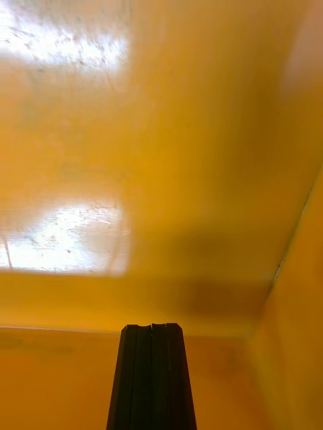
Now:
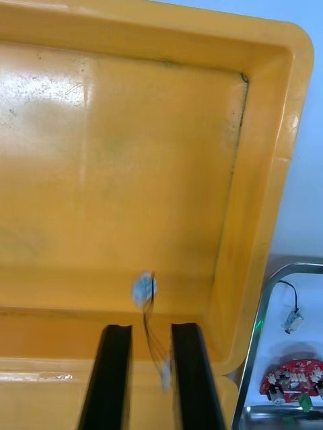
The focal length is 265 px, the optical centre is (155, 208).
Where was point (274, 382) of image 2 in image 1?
out of view
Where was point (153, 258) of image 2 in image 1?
[152, 252]
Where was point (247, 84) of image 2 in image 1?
out of view
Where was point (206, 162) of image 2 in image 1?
[300, 13]
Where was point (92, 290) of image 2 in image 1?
[43, 301]
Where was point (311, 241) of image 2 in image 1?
out of view
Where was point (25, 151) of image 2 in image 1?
out of view
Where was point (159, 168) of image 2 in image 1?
[161, 39]
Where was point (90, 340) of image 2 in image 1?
[34, 403]
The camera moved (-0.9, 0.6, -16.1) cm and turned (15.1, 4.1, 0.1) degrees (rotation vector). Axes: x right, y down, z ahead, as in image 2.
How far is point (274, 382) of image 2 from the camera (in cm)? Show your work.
Same point in image 1: out of view, so can't triangulate
Depth ≈ 33.5 cm
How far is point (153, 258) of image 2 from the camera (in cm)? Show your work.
Same point in image 1: (152, 252)
Lens distortion: small
With the camera's turn undone = (152, 252) rotated by (-15.1, -4.1, -0.1) degrees = (132, 329)
Shift in y = 329 − 258 = 71 px
Pixels from centre = 329 − 208 = 121 px
Depth = (focal length × move down − pixels from centre × move ahead) / shift = (265 × 0.6 − 121 × (-16.1)) / 71 = (159 − (-1948.1)) / 71 = 2107.1 / 71 = 29.7 cm
